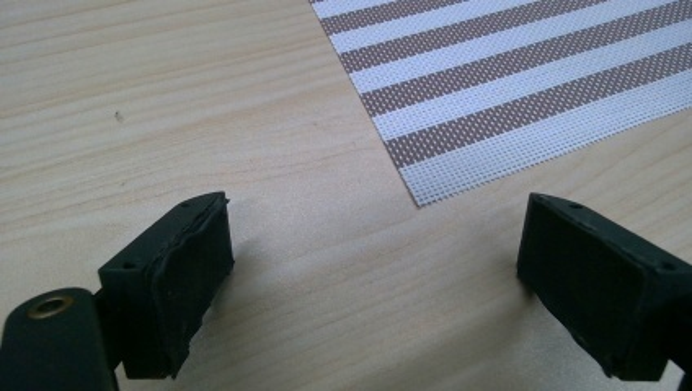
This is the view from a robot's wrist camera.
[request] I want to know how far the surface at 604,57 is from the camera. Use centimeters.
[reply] Roughly 14.1cm.
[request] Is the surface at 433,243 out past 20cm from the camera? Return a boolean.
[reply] False
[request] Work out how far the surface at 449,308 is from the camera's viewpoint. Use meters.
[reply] The camera is 0.097m from the surface at 449,308.
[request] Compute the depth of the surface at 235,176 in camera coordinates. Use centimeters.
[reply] It's 11.6cm away.
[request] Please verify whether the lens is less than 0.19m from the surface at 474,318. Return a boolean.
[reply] True
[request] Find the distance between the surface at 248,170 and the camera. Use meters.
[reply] 0.117m, roughly.
